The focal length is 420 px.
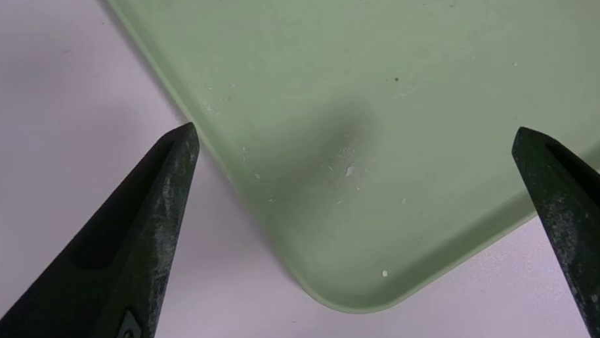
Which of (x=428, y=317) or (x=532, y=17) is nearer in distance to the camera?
(x=532, y=17)

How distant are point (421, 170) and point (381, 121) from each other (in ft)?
0.099

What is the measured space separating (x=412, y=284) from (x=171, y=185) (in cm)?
14.2

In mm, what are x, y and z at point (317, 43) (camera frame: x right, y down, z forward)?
(8, -57, 191)

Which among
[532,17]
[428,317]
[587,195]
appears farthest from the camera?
[428,317]

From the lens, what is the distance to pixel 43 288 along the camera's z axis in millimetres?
72

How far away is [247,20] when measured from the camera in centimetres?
19.0

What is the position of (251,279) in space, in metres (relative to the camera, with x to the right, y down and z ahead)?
(-0.023, 0.054, 0.210)

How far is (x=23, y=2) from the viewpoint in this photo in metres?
0.194

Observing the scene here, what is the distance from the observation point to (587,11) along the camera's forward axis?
0.186m

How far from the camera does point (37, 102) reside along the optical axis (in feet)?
0.657

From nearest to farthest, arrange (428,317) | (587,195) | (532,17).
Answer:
(587,195)
(532,17)
(428,317)

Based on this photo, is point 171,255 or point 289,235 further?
point 289,235

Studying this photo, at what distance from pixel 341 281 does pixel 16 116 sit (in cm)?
17.1

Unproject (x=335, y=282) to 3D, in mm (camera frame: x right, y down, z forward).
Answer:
(17, 55, 207)

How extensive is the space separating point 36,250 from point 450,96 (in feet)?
0.690

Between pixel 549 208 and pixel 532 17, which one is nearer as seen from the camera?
pixel 549 208

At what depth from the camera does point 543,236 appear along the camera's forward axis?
7.98 inches

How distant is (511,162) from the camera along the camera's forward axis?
19.7 cm

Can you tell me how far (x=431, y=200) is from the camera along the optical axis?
20.0 cm

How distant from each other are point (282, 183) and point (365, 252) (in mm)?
52

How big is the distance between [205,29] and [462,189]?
14.1 cm

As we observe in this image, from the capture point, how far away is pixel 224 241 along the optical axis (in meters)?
0.207
